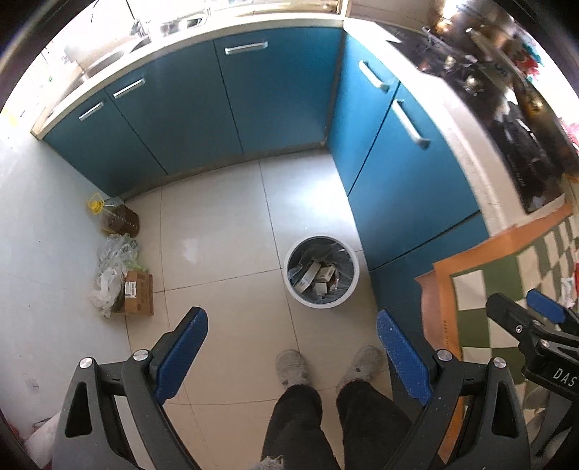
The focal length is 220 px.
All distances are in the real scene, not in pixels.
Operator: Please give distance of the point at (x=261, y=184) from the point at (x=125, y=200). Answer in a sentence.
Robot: The actual distance between the point at (x=261, y=184) and the point at (x=125, y=200) is close to 87 centimetres.
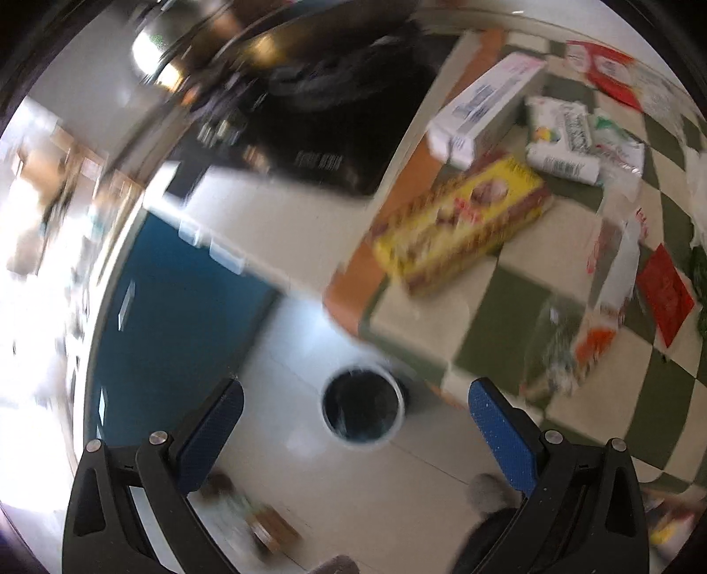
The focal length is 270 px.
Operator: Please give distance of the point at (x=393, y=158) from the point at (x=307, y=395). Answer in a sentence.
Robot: The actual distance between the point at (x=393, y=158) and the point at (x=307, y=395) is close to 102 centimetres.
